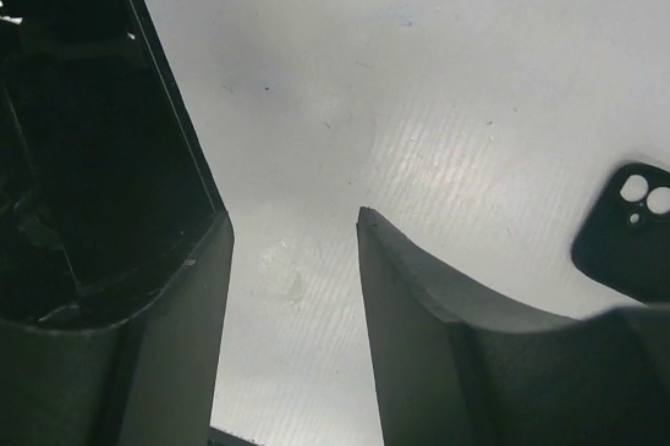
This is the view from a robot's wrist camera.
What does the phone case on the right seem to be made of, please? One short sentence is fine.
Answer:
It seems to be made of plastic or silicone.
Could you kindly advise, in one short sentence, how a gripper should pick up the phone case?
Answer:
Grip it gently by its edges so that it doesn't bend or slip.
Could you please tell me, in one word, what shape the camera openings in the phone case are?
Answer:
Round
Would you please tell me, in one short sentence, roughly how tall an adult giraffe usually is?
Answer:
An adult giraffe is usually about 4.5 to 5.5 metres tall.
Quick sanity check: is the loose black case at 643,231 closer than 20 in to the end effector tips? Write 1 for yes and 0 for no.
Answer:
1
